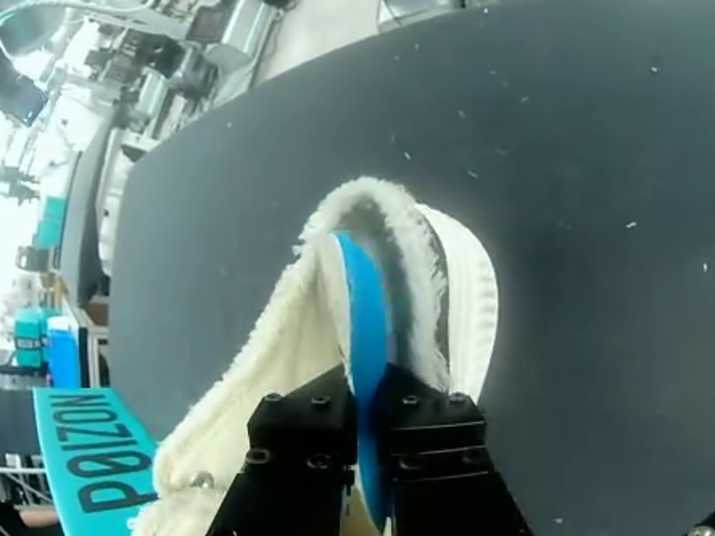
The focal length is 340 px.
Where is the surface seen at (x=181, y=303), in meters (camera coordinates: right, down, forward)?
(-0.163, 0.035, 0.285)

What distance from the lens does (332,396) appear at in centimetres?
8.5

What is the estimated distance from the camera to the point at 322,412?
0.254 feet

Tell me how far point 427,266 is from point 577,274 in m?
0.07

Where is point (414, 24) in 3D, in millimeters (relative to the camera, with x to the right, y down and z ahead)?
(35, -149, 169)

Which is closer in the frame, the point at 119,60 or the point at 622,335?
the point at 622,335

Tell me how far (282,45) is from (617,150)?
181.1 centimetres

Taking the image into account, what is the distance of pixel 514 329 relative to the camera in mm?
127

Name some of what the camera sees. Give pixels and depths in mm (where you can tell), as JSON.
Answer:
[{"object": "shoe", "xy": [250, 362]}, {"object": "blue insole", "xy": [363, 306], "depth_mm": 97}]

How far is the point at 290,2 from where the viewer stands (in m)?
1.52

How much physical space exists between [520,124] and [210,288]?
24.3 centimetres

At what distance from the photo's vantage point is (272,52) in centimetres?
149.4

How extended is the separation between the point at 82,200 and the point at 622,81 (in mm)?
1405

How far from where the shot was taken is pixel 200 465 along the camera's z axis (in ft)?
0.30

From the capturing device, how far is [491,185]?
0.14 meters

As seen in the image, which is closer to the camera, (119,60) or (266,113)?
(266,113)

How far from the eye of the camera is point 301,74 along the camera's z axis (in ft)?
0.73

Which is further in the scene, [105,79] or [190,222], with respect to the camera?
[105,79]
